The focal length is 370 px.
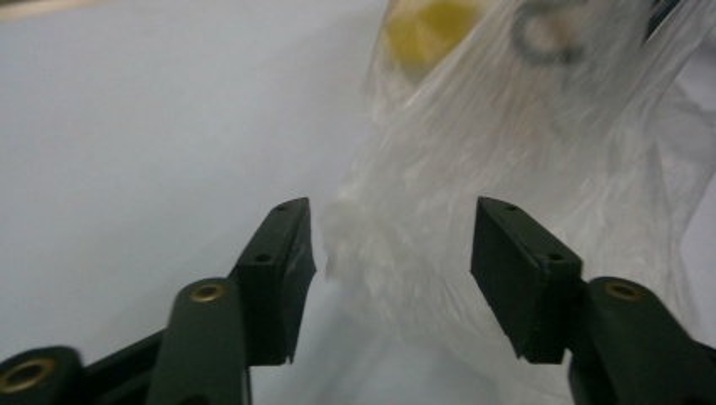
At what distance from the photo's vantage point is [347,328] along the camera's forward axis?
155mm

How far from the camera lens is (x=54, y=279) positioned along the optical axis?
0.151 m

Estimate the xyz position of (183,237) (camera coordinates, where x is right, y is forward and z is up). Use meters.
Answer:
(-0.082, 0.172, -0.016)

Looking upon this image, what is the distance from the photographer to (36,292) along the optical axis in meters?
0.147

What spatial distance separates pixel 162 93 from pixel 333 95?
4.31 inches

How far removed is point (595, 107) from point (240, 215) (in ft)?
0.710

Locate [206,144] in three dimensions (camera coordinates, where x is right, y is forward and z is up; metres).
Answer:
(-0.087, 0.210, 0.034)

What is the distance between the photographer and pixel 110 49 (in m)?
0.253

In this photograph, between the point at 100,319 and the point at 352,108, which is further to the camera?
the point at 352,108

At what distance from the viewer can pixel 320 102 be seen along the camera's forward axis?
0.248m

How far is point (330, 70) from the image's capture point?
27.3 cm

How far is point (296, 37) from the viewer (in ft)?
0.964

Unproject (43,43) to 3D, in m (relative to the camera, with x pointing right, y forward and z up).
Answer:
(-0.214, 0.247, 0.109)

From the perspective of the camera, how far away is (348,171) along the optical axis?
20.7 centimetres

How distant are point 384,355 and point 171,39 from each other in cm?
26.6

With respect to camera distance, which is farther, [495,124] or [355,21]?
[355,21]

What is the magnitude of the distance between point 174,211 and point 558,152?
8.44 inches

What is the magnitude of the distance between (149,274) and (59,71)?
0.552 feet

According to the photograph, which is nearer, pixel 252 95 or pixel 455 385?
pixel 455 385

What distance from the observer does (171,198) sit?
18.4 cm

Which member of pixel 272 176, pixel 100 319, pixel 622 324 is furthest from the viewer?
pixel 272 176

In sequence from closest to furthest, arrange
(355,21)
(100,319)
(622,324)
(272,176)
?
1. (622,324)
2. (100,319)
3. (272,176)
4. (355,21)
